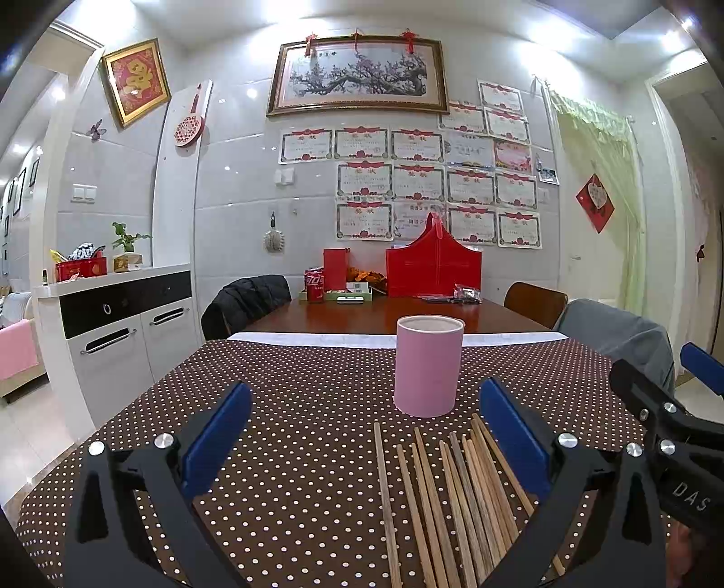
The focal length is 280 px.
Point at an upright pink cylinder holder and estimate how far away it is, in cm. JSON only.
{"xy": [428, 367], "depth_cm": 29.4}
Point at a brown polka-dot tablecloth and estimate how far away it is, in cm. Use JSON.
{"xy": [294, 407], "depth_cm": 32.2}
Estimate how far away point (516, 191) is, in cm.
123.1
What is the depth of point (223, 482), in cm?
18.4
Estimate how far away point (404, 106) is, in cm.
115.4
